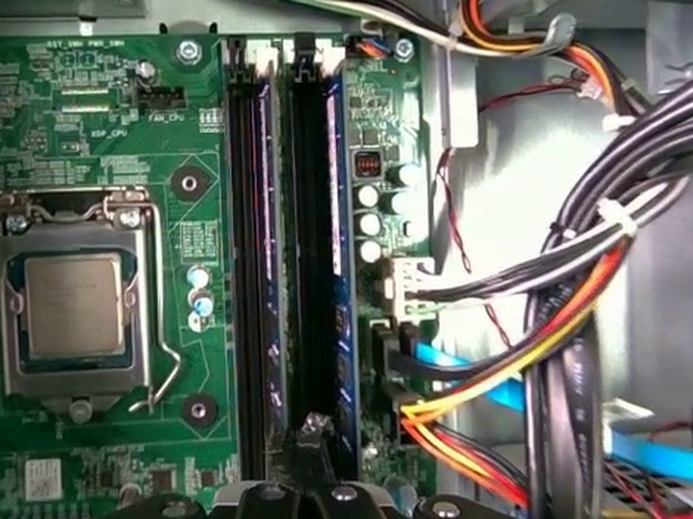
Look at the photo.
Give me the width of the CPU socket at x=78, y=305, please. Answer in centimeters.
roughly 5.0cm

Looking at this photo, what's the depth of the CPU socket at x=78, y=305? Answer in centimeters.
18.5cm, roughly.

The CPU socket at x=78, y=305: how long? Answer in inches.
It measures roughly 2.9in.

